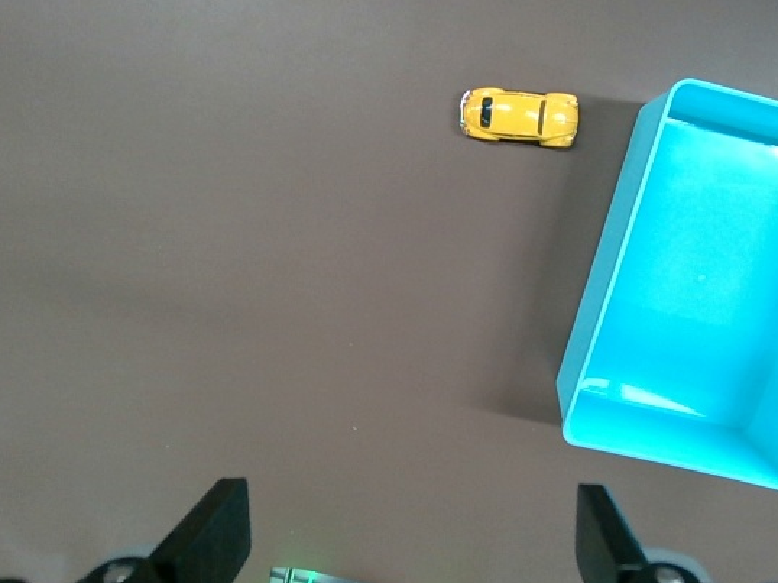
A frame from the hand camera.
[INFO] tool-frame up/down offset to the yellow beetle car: 17.7 cm up.
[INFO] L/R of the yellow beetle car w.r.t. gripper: Right.
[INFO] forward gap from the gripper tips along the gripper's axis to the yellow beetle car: 35.9 cm.
